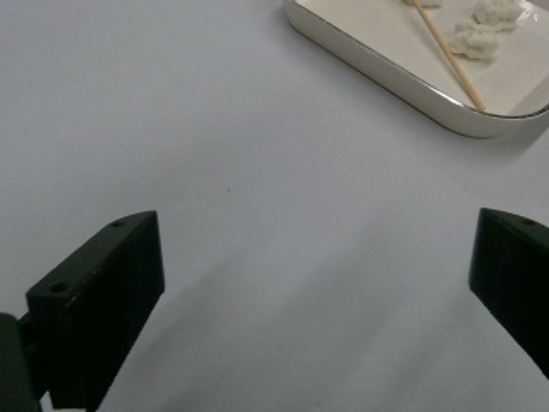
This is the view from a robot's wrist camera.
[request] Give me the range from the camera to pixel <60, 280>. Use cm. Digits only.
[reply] 6.3
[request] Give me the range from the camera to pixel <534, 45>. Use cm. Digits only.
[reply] 20.6
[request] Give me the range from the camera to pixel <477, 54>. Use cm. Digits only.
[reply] 18.7
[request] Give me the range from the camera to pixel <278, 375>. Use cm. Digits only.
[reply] 11.0
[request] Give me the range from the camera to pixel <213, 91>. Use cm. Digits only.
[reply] 17.5
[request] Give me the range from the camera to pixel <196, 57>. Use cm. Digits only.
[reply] 18.9
